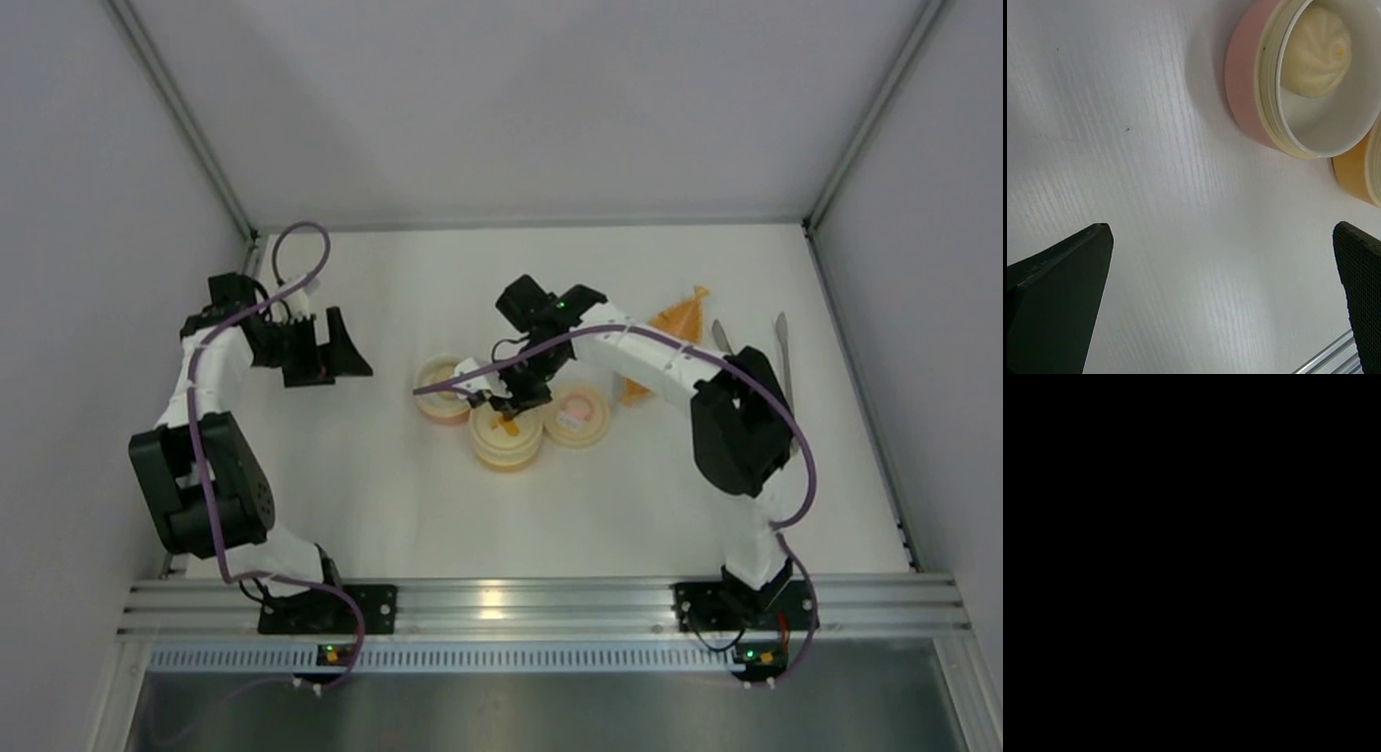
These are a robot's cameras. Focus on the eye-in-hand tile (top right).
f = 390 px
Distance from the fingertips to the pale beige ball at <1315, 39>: 15.4 cm.
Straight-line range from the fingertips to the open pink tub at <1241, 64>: 13.0 cm.
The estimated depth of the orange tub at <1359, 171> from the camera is 31.7 cm.
